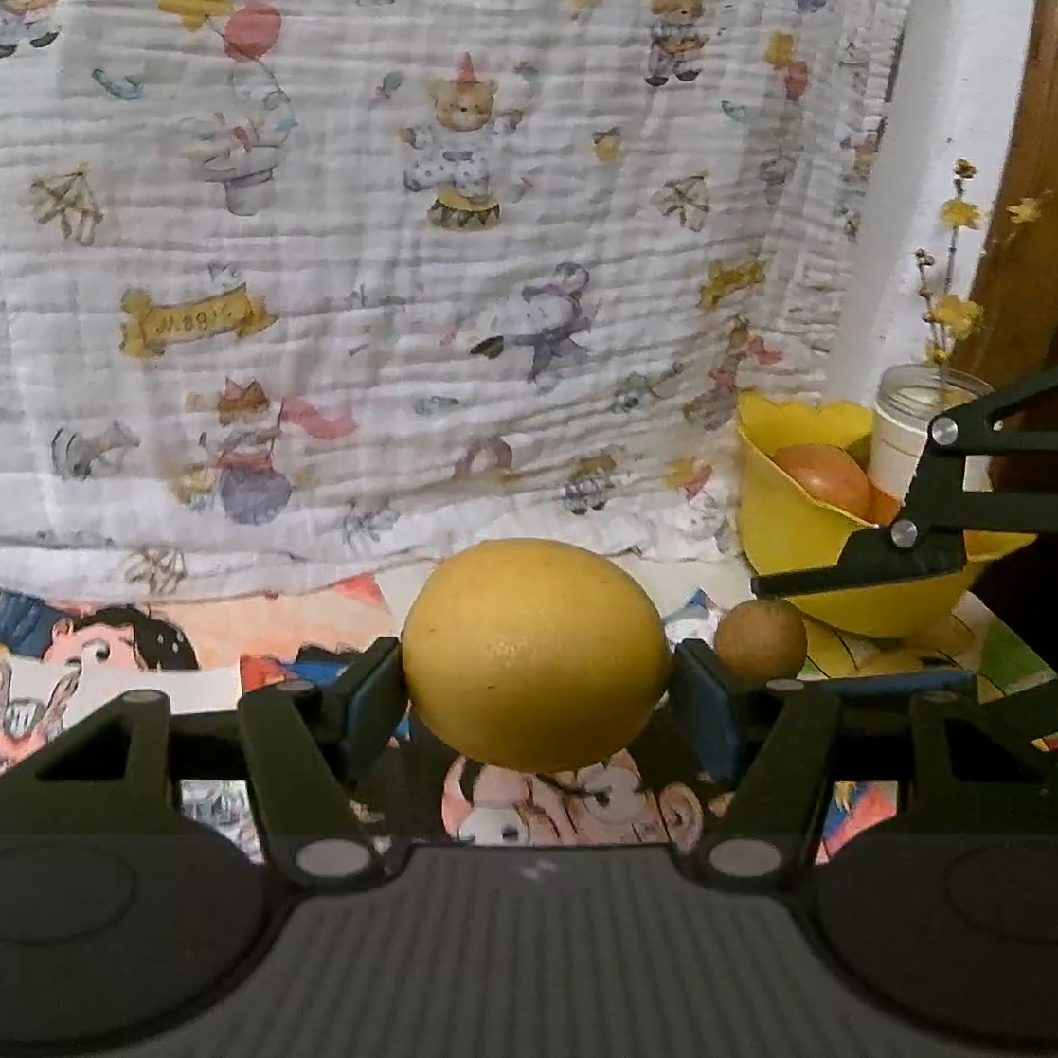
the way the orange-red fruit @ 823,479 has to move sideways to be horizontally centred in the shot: left.
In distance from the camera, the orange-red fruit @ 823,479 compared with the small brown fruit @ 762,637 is farther.
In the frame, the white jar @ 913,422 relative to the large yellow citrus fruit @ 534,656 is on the right.
